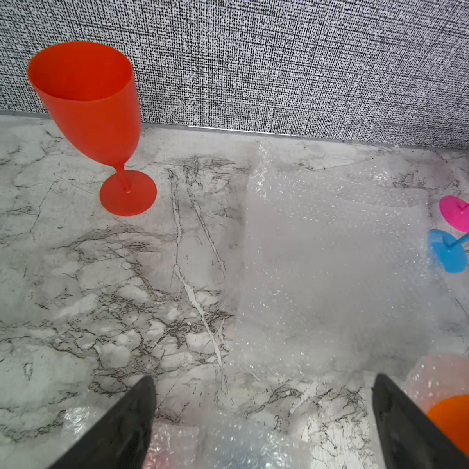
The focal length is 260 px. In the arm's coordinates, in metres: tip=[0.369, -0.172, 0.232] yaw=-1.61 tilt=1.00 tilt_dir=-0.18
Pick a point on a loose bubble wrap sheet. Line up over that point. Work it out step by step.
Loose bubble wrap sheet: pixel (330, 251)
Going straight down, the gripper lands at: (217, 395)
Error right in the picture ≈ 0.152 m
Error up in the picture ≈ 0.175 m
Picture right, in the arm's axes = (cos(yaw), sin(yaw)) = (cos(-1.61), sin(-1.61)) = (-0.039, -0.999)
Picture up, in the arm's axes = (-sin(yaw), cos(yaw)) = (0.999, -0.039)
Move = error right * picture right + error up * picture up = 0.152 * (-0.039, -0.999) + 0.175 * (0.999, -0.039) = (0.169, -0.159) m
Goal = tip + move = (0.369, -0.172) + (0.169, -0.159) = (0.538, -0.331) m
Length of the move = sqrt(0.169^2 + (-0.159)^2) = 0.232 m
Lined up before the move (within 0.02 m)? 0.232 >= 0.02, so no
